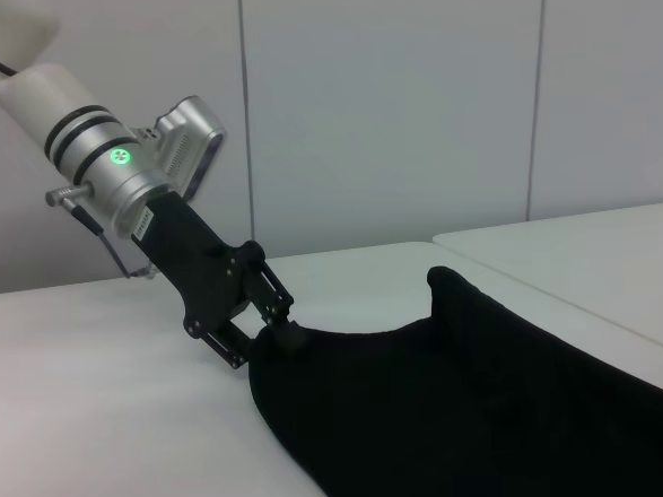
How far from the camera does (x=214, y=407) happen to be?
18.23 inches

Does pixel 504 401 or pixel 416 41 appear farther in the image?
pixel 416 41

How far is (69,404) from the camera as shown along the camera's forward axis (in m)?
0.470

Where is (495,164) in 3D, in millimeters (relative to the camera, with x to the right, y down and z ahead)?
(221, -114, 920)

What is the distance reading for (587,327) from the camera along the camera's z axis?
1.912 feet

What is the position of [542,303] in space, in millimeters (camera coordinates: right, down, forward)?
(198, 51, 640)

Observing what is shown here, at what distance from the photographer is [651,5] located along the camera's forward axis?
92.9cm

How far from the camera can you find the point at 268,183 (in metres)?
0.825

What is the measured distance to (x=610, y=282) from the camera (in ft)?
2.262

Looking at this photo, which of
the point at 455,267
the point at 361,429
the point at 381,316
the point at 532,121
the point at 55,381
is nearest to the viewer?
the point at 361,429

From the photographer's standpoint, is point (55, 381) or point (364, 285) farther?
point (364, 285)

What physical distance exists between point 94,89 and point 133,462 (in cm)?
46.8

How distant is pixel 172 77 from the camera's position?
0.761 metres

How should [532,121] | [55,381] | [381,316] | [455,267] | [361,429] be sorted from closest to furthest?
[361,429], [55,381], [381,316], [455,267], [532,121]

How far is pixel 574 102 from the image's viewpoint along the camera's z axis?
93.3cm

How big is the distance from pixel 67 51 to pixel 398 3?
37.8 cm

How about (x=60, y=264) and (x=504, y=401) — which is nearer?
(x=504, y=401)

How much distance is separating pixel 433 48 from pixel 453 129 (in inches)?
4.19

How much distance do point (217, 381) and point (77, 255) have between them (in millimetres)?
354

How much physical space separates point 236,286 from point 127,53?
1.286 feet

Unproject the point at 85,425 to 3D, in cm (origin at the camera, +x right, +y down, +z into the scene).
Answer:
(-15.7, 11.3, 44.5)

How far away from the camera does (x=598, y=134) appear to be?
960 mm

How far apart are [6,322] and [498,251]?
20.69 inches
